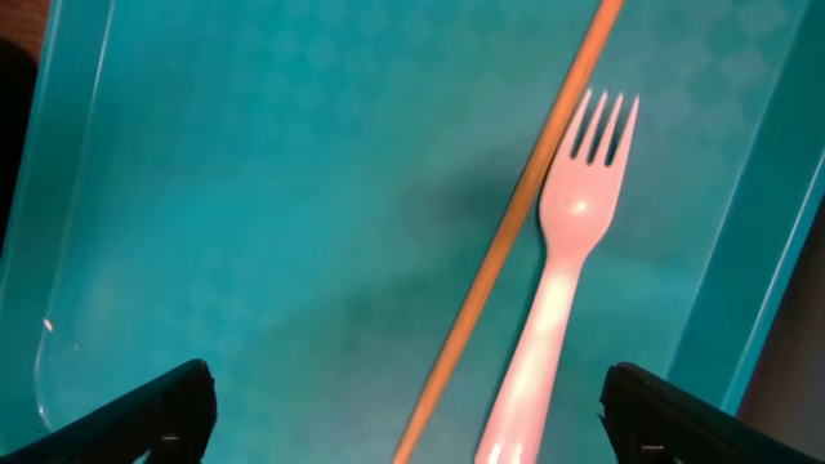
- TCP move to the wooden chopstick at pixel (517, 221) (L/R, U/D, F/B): right by 41 millimeters / up by 9 millimeters / forward by 74 millimeters
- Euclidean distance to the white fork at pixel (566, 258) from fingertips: 82 millimeters
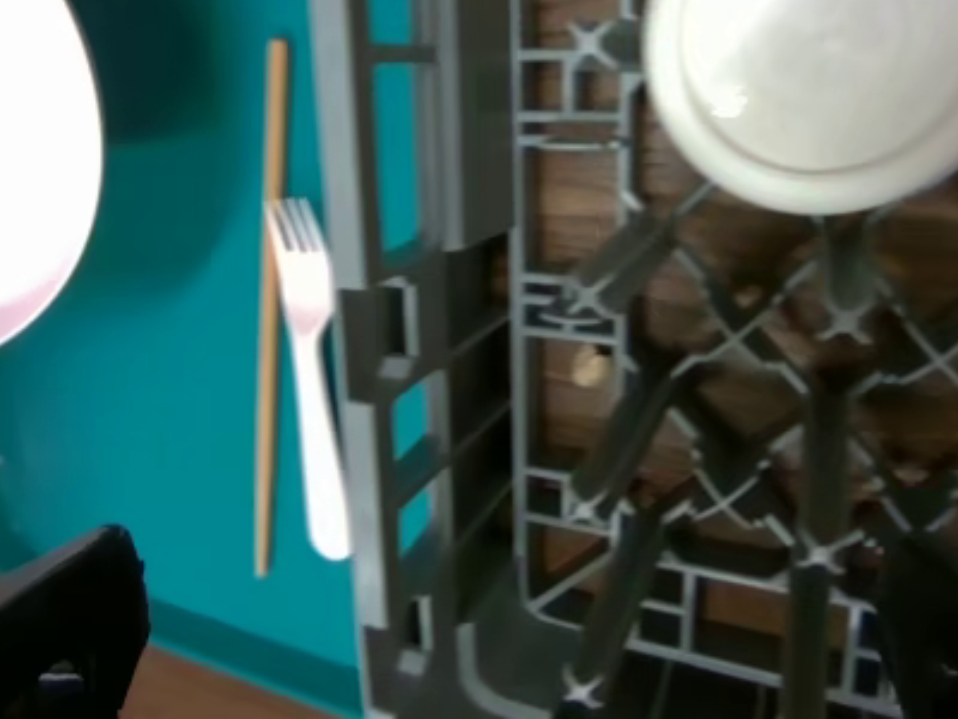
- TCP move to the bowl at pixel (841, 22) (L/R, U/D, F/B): right by 49 millimeters / up by 59 millimeters / forward by 50 millimeters
